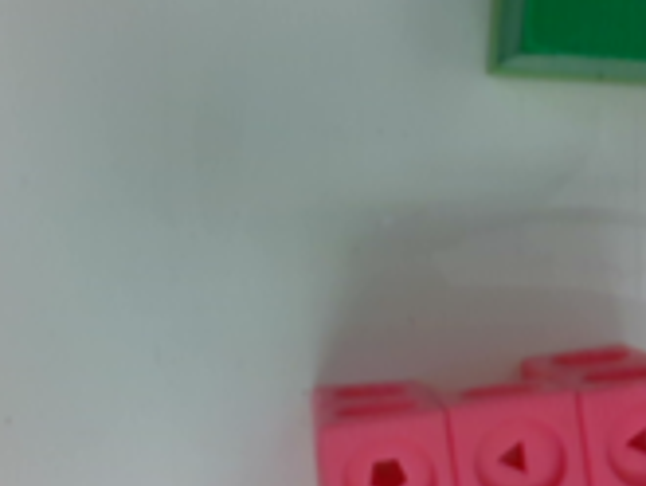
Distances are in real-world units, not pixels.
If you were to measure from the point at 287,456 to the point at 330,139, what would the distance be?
0.053 m

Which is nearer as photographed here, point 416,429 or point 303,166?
point 416,429

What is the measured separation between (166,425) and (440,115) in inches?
2.71

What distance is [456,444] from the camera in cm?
16.3

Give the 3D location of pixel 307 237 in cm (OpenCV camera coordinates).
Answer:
(-0.3, -0.1, 20.0)

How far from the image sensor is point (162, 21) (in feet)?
0.654

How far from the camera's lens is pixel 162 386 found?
0.652ft

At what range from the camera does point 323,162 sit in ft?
0.657

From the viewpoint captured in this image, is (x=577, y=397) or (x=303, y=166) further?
(x=303, y=166)

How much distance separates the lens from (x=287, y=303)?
20.0cm

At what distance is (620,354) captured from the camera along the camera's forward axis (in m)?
0.193

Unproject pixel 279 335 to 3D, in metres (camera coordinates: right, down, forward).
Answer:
(-0.007, 0.015, 0.200)

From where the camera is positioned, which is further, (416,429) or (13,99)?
(13,99)

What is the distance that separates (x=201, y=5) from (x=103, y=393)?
0.066 m

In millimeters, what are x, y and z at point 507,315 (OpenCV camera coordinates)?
(31, 12, 201)

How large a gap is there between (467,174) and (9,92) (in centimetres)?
7.7

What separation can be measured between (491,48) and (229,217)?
2.04 inches

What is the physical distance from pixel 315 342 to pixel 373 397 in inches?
0.79

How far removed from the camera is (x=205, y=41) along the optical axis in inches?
7.86

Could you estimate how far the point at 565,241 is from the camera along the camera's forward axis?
0.202m

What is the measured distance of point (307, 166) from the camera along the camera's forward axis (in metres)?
0.200
